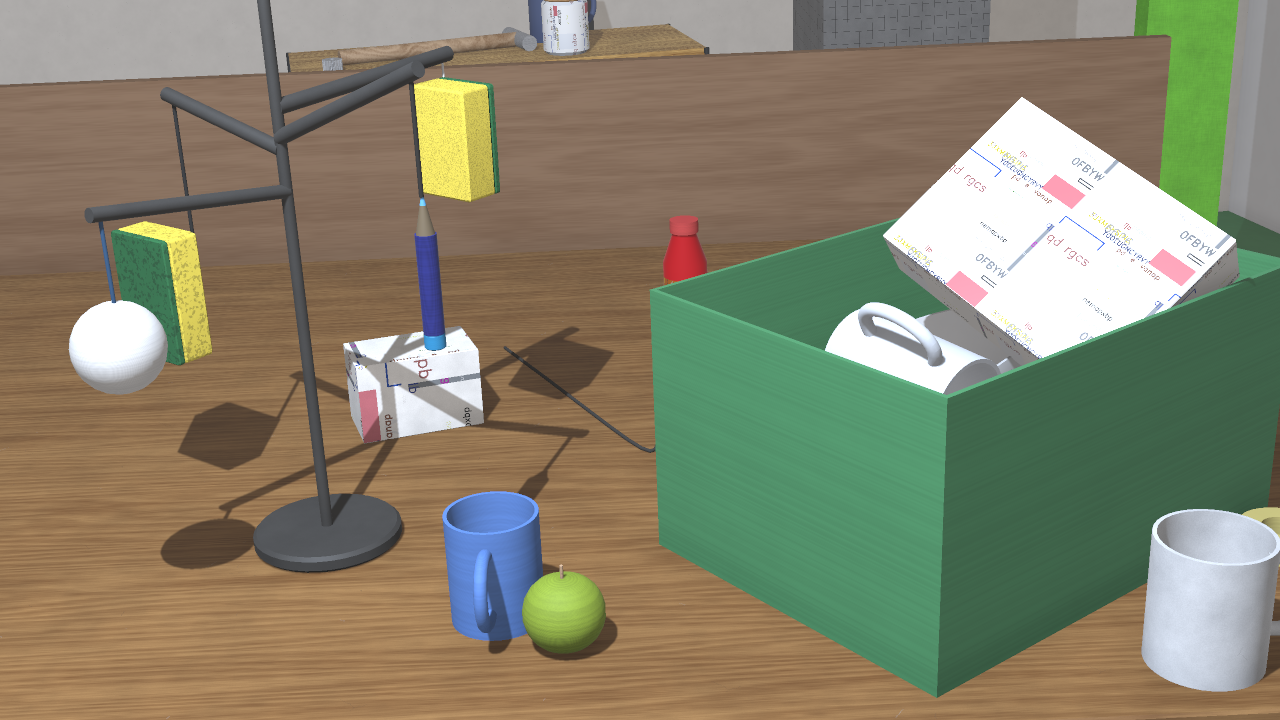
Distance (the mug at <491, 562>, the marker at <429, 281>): 0.21 m
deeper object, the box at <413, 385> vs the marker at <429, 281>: the box
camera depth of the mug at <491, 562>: 1.13 m
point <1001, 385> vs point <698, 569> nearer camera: point <1001, 385>
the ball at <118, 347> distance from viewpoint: 1.08 m
